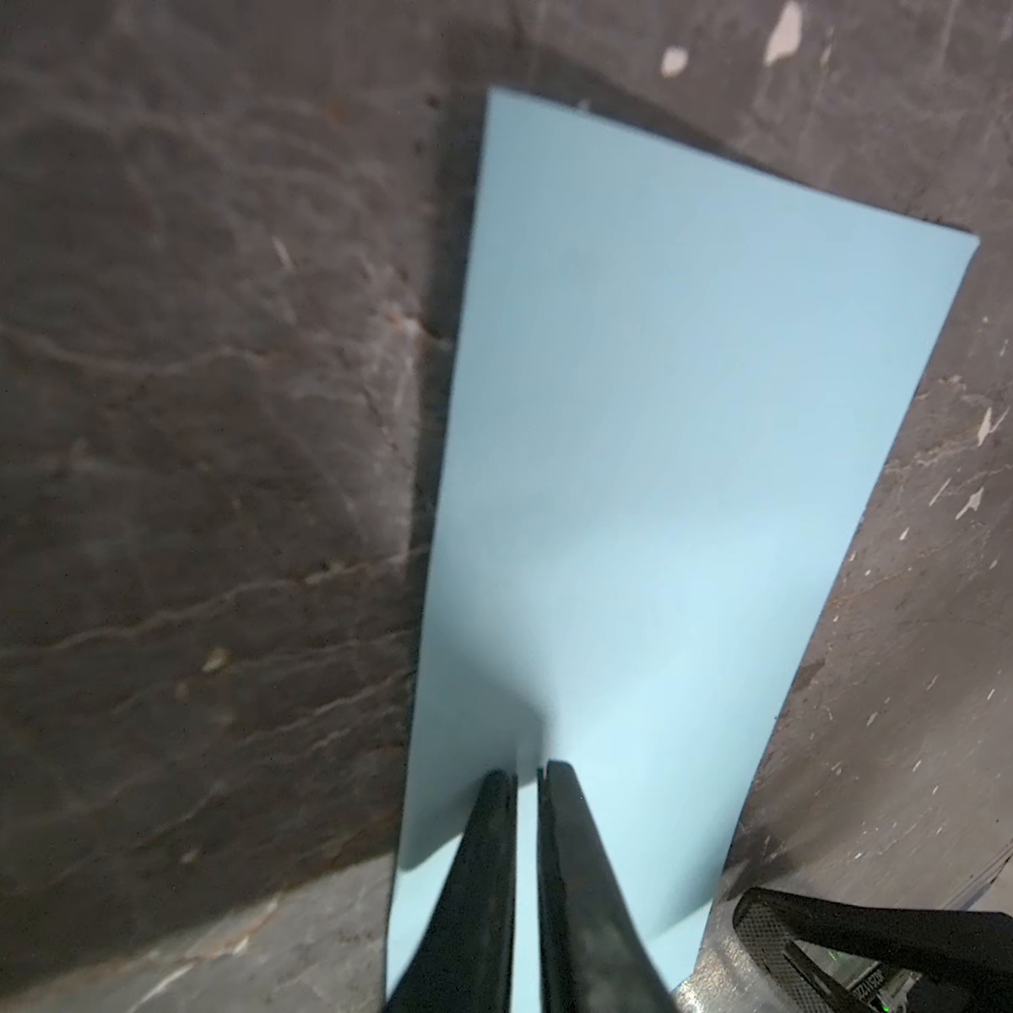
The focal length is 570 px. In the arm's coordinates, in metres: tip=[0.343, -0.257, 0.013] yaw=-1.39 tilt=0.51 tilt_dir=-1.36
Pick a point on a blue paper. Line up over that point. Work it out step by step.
Blue paper: pixel (706, 314)
Spot straight below the gripper: (512, 791)
Error right in the picture ≈ 0.029 m
Error up in the picture ≈ 0.073 m
Picture right, in the arm's axes = (cos(yaw), sin(yaw)) = (cos(-1.39), sin(-1.39)) = (0.180, -0.984)
Picture up, in the arm's axes = (-sin(yaw), cos(yaw)) = (0.984, 0.180)
Move = error right · picture right + error up · picture up = 0.029 · (0.180, -0.984) + 0.073 · (0.984, 0.180) = (0.077, -0.015) m
New position = tip + move = (0.343, -0.257) + (0.077, -0.015) = (0.420, -0.272) m
Distance to move = √(0.077² + (-0.015)²) = 0.078 m
Lined up to begin with (within 0.02 m)? 0.078 ≥ 0.02, so no
